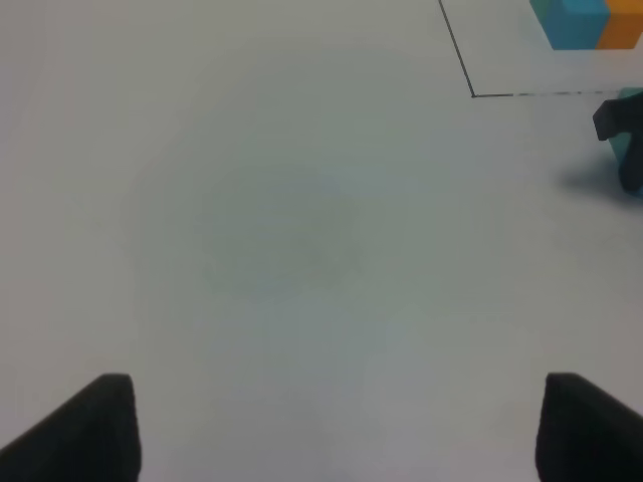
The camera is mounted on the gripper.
Input: The spot at 223,417 — depth (centimetres)? No need to be exact.
Output: 34
Input: Which is the closer of the two, the spot at 291,28 or the spot at 497,363?
Output: spot at 497,363
Input: How far away from the viewer does the spot at 596,287 sit (centimetres)? No need to be exact.
Output: 40
Input: Say whether the spot at 118,225 is located less than 30 centimetres from the camera that shot this. (Y/N)
Output: N
Input: Compute the depth of the spot at 609,48 in camera coordinates. Use centimetres. No need to be exact.
Output: 55
Input: What's the range from the camera to the spot at 482,360 (centimetres)? No need to be exact.
Output: 37
Input: What's the spatial distance between the spot at 118,225 and the spot at 291,28 (centimetres)? No need to be exact.
Output: 25
